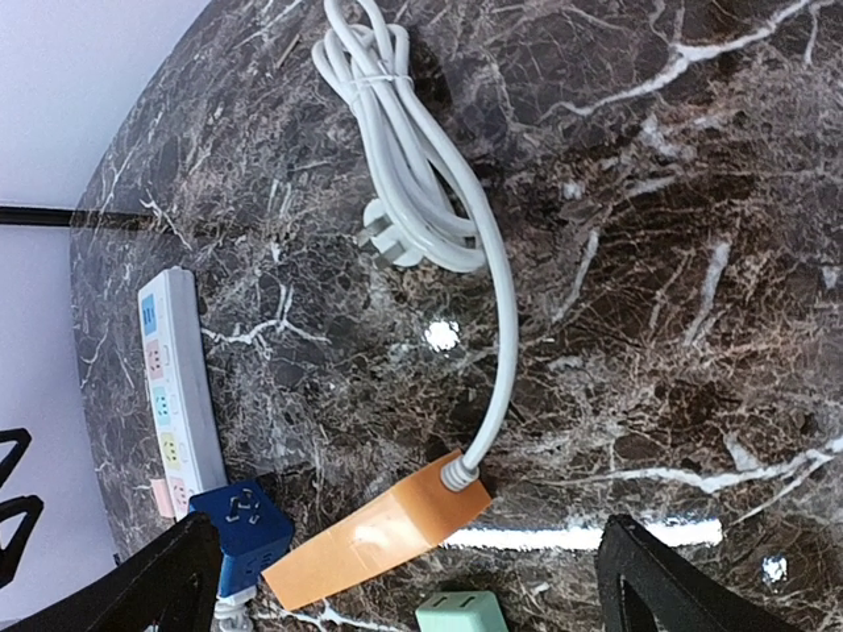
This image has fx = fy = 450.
Input: If the camera's near clipping plane were pushed steadily outward, which of the cube located at column 449, row 611 or the white power strip located at column 177, row 378 would get clipped first?
(A) the cube
(B) the white power strip
Output: A
Input: If the gripper swept sideways toward the blue plug located at column 256, row 532, which of its sides, right or left, would the gripper reach first, as seen from the camera?
(A) right
(B) left
Output: A
Input: If someone wants to set a spoon beside the blue plug located at column 256, row 532 on the side opposite the gripper, which side, right or left, in the camera's view should they use?
(A) right
(B) left
Output: B
Input: Would `dist(the white power strip located at column 177, row 378) < dist(the cube located at column 449, row 611)` evaluate to true, with dist measured from the camera?
(A) yes
(B) no
Output: B
Input: A horizontal line sweeps down the photo from the top edge. Which of the white power strip located at column 177, row 378 or the cube located at column 449, row 611 does it touch first?
(A) the cube
(B) the white power strip
Output: B
Input: Which way would a fan aimed from the cube located at column 449, row 611 at the white power strip located at column 177, row 378 push the air, left or right as seen by the camera?
(A) left
(B) right
Output: A
